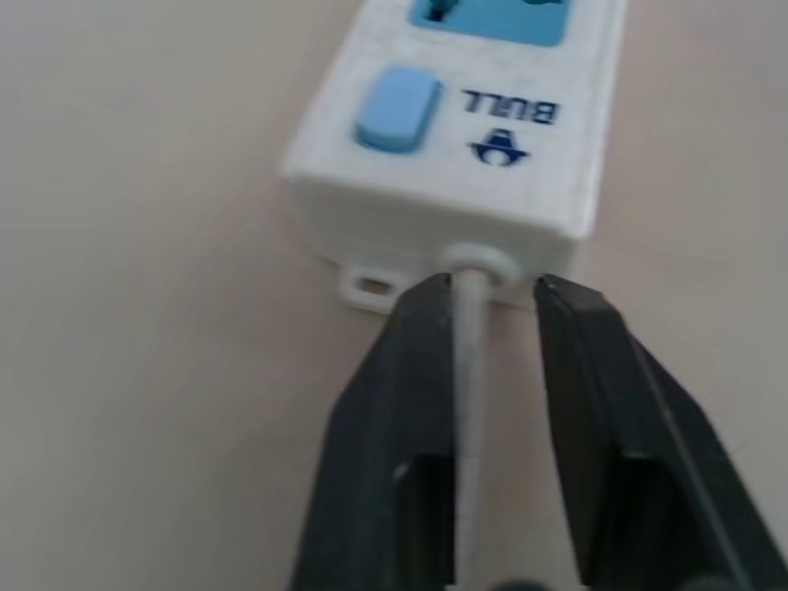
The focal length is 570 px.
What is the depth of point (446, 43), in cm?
11.6
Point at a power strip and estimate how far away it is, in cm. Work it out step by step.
Location: (446, 151)
Endpoints: (325, 80), (606, 123)
Size in the image = √((606 − 325)² + (123 − 80)²) = 284 px
True size ≈ 5.6 cm
Depth = focal length × true size / size in the image = 570 × 5.6 / 284 = 11.2 cm
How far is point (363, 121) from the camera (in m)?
0.102
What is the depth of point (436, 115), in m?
0.107
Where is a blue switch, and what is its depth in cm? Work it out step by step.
Location: (401, 99)
Endpoints: (367, 97), (429, 120)
Size in the image = √((429 − 367)² + (120 − 97)²) = 66 px
True size ≈ 1.2 cm
Depth = focal length × true size / size in the image = 570 × 1.2 / 66 = 10.4 cm
